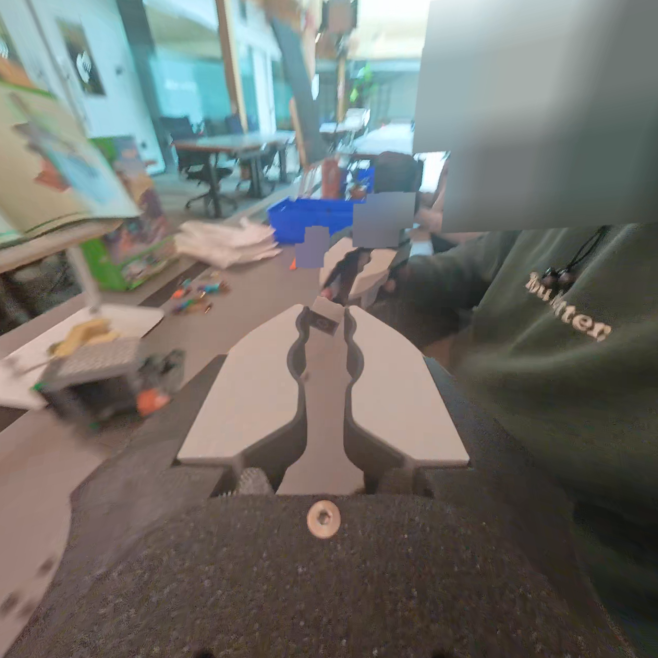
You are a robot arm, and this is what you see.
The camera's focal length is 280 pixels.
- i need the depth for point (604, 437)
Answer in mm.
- Along the camera's viewing axis, point (604, 437) is 195 mm out.
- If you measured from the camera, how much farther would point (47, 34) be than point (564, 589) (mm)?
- Point (47, 34) is more remote from the camera than point (564, 589) by 3547 mm.
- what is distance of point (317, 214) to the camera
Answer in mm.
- Relative to the camera, point (317, 214) sits at a depth of 741 mm.
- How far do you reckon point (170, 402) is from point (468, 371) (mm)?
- A straight line from point (170, 402) to point (468, 371) would be 363 mm long.
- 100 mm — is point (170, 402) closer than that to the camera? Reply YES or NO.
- YES
